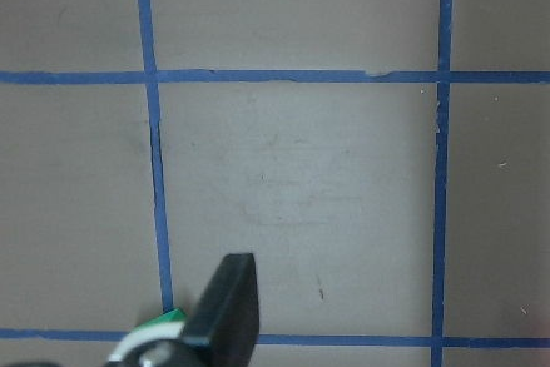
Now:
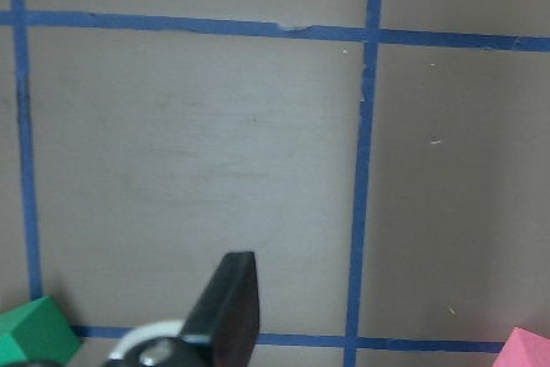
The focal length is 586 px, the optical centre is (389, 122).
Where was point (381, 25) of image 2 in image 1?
[451, 68]
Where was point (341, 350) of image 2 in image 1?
[429, 348]
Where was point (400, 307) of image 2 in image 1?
[476, 309]
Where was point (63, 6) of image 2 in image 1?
[190, 66]
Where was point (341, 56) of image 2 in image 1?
[418, 96]
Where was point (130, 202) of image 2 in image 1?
[245, 226]
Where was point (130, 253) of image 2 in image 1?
hidden
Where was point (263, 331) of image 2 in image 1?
[358, 334]
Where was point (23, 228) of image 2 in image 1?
[156, 252]
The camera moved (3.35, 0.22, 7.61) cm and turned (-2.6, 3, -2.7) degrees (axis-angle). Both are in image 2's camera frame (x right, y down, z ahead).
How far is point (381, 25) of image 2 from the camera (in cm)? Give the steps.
In image 1: (451, 68)
Lens distortion: small
Corrected for the turn = (451, 68) rotated by (2.6, -3, 2.7) degrees = (423, 44)
Shift in x = 423 - 381 = 42 px
Pixels from centre = 423 - 389 = 34 px
Depth = (focal length · move right - pixels from centre · move ahead) / shift = (586 · 3.35 - 34 · 7.61) / 42 = (1963.1 - 258.74) / 42 = 1704.36 / 42 = 40.6 cm
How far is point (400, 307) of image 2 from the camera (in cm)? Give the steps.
In image 1: (476, 309)
Lens distortion: small
Corrected for the turn = (476, 309) rotated by (2.6, -3, 2.7) degrees = (436, 282)
Shift in x = 436 - 400 = 36 px
Pixels from centre = 436 - 389 = 47 px
Depth = (focal length · move right - pixels from centre · move ahead) / shift = (586 · 3.35 - 47 · 7.61) / 36 = (1963.1 - 357.67) / 36 = 1605.43 / 36 = 44.6 cm
